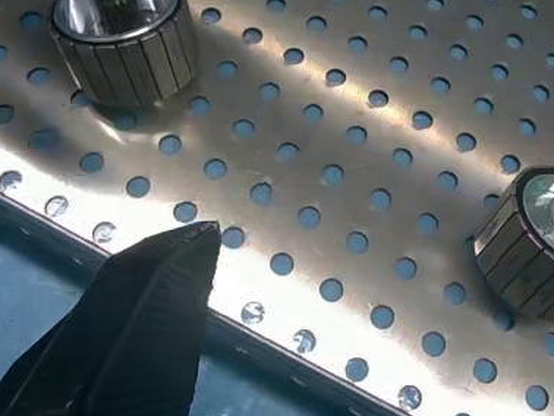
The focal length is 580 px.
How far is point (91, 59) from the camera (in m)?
0.152
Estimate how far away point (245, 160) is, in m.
0.169
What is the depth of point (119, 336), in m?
0.066
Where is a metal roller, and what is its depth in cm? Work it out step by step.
Location: (120, 24)
Edge pixels: (63, 56), (191, 21)
Size in pixels = sqrt((191 - 63)**2 + (56 - 21)**2) = 133 px
Physical size ~ 3.6 cm
Distance = focal length * physical size / size in pixels = 580 * 3.6 / 133 = 15.7 cm
